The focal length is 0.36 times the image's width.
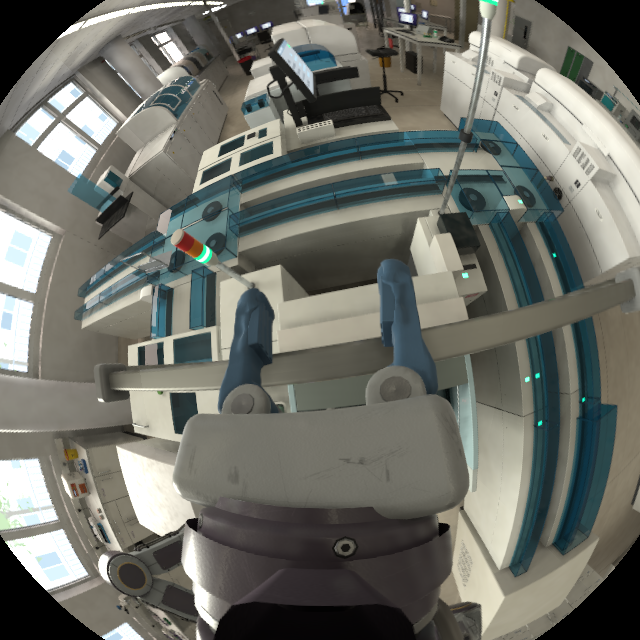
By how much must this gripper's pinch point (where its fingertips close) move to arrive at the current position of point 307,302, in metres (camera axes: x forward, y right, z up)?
(0.561, -0.038, 0.036)

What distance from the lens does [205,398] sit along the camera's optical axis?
0.847m

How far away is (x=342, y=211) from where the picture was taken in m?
0.963

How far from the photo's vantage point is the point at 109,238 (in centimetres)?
228.1

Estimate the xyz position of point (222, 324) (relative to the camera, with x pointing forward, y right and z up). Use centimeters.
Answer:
(84.4, -37.6, -1.7)

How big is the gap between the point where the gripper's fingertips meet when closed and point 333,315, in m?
0.537

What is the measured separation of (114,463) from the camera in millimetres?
1370

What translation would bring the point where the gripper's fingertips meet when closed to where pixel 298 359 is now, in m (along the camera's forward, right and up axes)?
(-0.004, -0.012, -0.036)

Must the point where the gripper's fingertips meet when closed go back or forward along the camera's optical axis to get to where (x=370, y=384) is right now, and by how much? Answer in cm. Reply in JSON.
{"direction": "back", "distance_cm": 5.5}

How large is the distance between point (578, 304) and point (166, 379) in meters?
0.288

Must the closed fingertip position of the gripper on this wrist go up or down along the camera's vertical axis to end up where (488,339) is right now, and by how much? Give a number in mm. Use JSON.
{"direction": "down", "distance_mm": 26}

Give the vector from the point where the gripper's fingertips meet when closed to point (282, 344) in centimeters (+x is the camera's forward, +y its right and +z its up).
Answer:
(52.7, -10.7, -8.5)

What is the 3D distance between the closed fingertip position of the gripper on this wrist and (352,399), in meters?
0.553

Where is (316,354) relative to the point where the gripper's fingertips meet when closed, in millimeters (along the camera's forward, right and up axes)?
(-5, -3, -33)

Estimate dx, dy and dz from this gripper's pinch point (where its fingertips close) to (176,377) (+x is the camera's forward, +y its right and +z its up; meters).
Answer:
(0.014, -0.100, -0.055)

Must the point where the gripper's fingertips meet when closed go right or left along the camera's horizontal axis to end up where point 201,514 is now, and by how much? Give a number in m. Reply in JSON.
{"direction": "left", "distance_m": 0.027}

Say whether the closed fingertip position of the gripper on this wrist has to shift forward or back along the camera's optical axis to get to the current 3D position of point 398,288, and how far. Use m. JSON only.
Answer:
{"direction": "back", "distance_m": 0.027}

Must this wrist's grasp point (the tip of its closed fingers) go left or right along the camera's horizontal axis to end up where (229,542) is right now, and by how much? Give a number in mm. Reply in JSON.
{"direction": "left", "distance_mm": 17}
